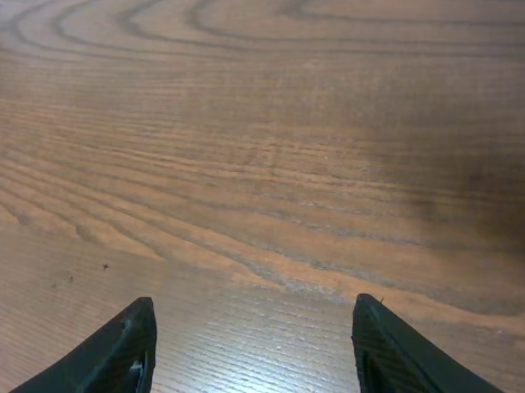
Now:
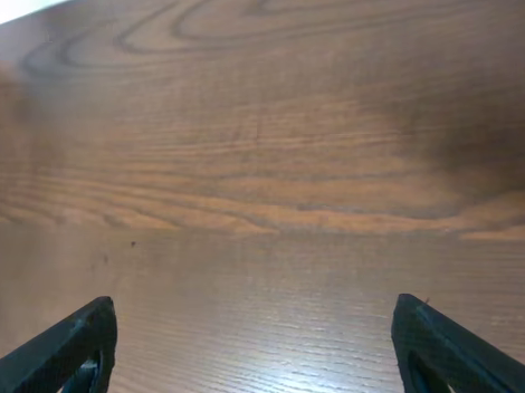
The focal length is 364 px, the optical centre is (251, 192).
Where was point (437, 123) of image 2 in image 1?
[502, 192]
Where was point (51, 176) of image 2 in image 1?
[22, 165]
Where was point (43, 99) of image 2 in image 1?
[26, 72]
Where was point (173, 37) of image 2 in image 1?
[188, 25]
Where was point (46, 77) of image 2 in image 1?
[34, 46]
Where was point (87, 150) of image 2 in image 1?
[68, 141]
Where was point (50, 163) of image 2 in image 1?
[23, 149]
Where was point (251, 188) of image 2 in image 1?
[258, 227]
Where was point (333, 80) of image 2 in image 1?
[376, 114]
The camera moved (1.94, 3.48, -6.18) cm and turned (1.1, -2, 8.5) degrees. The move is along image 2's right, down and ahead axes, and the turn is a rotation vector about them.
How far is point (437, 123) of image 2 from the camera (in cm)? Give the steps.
In image 1: (502, 192)
Lens distortion: small
With the camera's turn undone = (502, 192) rotated by (-1.1, 2, -8.5) degrees = (519, 160)
Shift in x = 519 - 437 = 82 px
Pixels from centre = 519 - 251 = 268 px
Depth = (focal length × move right - pixels from centre × move ahead) / shift = (364 × 1.94 - 268 × (-6.18)) / 82 = (706.16 - (-1656.24)) / 82 = 2362.4 / 82 = 28.8 cm
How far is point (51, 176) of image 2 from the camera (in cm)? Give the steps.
In image 1: (22, 165)
Lens distortion: small
With the camera's turn undone = (22, 165) rotated by (-1.1, 2, -8.5) degrees = (38, 205)
Shift in y = 205 - 176 = 29 px
Pixels from centre = 205 - 192 = 13 px
Depth = (focal length × move down - pixels from centre × move ahead) / shift = (364 × 3.48 - 13 × (-6.18)) / 29 = (1266.72 - (-80.34)) / 29 = 1347.06 / 29 = 46.5 cm
